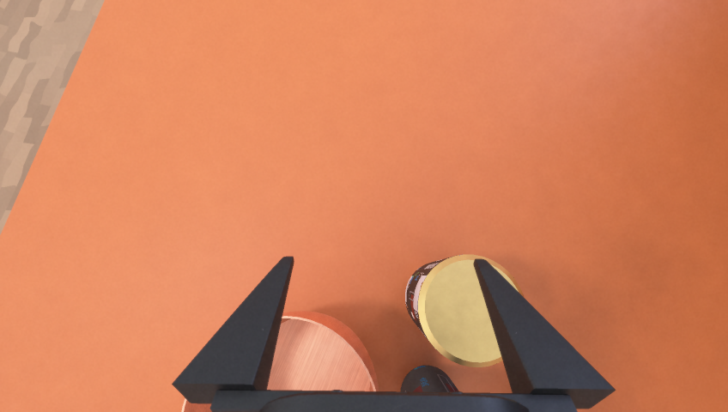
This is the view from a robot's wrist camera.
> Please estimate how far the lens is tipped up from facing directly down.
14°
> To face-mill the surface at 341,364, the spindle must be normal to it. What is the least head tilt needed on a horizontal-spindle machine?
90°
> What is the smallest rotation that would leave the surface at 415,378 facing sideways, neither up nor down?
0°
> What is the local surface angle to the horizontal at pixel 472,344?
0°
